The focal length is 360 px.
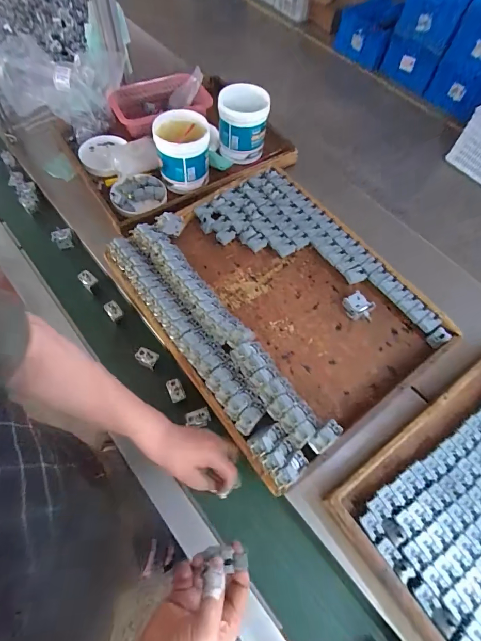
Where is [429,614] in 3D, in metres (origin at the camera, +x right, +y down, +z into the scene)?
(0.249, 0.388, 0.469)

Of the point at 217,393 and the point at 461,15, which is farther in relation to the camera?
the point at 461,15

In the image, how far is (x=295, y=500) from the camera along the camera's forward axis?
1.809 ft

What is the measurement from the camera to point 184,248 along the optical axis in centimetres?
68.7

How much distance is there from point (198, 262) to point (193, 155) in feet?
0.89

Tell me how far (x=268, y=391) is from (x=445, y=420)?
0.34 m

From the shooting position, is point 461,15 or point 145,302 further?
point 461,15

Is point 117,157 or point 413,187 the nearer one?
point 117,157

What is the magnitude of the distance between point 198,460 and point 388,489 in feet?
0.95

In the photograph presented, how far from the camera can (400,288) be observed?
60.9cm

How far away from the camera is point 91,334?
30.23 inches

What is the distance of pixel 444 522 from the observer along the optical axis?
52.1 cm

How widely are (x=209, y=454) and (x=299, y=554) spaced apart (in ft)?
0.72

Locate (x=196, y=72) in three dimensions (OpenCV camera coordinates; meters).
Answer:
(-0.123, -0.699, 1.001)

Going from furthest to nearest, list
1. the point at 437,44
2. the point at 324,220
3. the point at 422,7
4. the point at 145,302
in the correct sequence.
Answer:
the point at 437,44
the point at 422,7
the point at 324,220
the point at 145,302

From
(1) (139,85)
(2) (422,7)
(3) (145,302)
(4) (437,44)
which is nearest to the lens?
(3) (145,302)

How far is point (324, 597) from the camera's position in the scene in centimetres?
52.1

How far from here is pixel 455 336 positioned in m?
0.57

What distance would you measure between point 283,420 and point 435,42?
2.67 meters

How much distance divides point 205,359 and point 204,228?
287mm

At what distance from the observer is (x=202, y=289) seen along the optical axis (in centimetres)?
60.2

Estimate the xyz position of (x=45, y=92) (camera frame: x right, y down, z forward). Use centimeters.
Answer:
(-57.3, -67.2, 104.5)

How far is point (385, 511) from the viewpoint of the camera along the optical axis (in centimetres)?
52.2
